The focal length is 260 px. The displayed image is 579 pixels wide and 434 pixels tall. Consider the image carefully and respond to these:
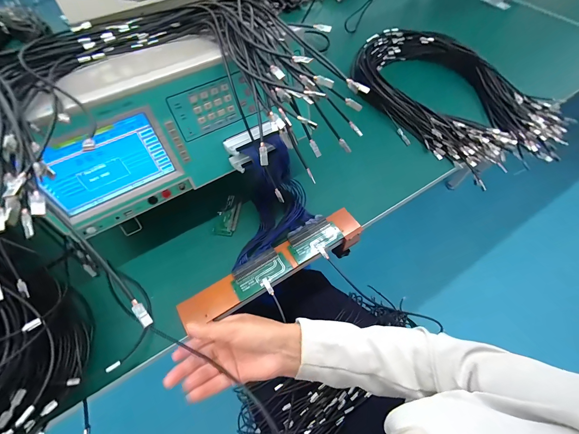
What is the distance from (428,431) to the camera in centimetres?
21.6

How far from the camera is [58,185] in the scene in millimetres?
337

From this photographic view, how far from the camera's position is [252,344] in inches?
11.57

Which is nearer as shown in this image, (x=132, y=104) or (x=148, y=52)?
(x=132, y=104)

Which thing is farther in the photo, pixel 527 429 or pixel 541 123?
pixel 541 123

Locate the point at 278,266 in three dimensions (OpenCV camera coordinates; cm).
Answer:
(-1.8, 8.5, 44.9)

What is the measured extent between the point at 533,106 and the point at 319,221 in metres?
0.61

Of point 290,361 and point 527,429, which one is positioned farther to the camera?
point 290,361

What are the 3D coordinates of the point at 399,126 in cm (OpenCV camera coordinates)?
(25.9, -21.3, 62.2)

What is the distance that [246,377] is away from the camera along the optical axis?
304 millimetres

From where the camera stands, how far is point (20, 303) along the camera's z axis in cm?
32.6

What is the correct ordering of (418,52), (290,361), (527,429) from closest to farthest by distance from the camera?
(527,429), (290,361), (418,52)

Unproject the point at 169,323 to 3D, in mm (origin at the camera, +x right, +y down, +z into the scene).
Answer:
(-185, 165, 409)

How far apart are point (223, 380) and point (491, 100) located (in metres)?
0.81

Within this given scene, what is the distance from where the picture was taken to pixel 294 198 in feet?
1.64

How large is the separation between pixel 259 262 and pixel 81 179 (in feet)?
0.90

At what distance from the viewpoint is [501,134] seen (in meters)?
0.59

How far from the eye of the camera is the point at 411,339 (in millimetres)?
339

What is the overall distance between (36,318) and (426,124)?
751 mm

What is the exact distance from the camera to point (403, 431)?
22.7cm

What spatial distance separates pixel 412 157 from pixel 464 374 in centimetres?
46.7

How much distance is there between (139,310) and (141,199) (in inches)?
8.97

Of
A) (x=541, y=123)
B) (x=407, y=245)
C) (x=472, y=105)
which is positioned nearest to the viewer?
(x=541, y=123)
